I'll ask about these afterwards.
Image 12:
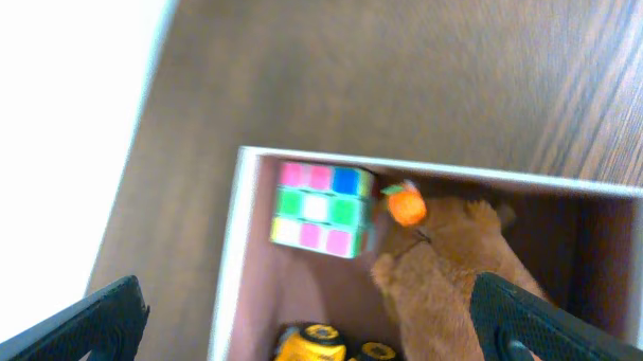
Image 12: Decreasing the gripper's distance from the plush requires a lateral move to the right.
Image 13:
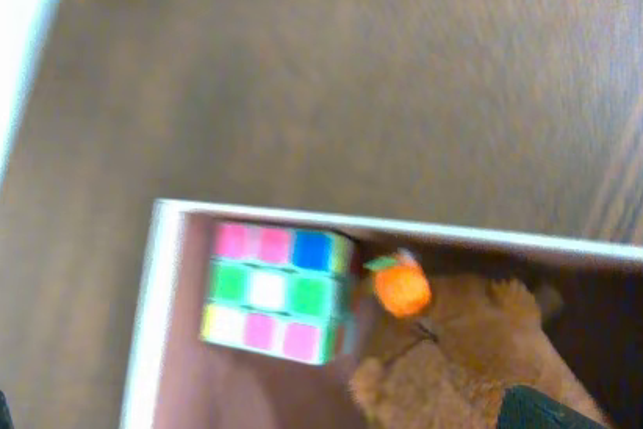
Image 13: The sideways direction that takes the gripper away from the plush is left.
